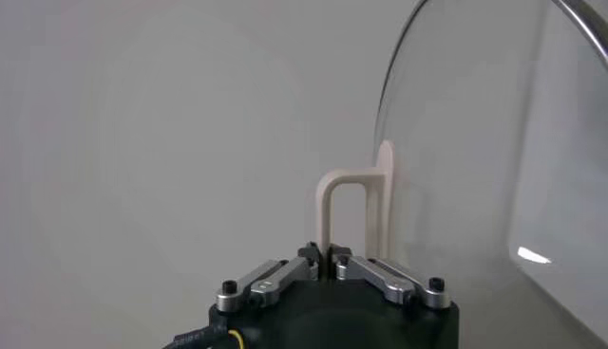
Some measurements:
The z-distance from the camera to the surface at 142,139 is 535 millimeters.
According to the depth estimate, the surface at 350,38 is 480 millimeters from the camera.
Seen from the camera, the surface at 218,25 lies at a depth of 490 millimeters.
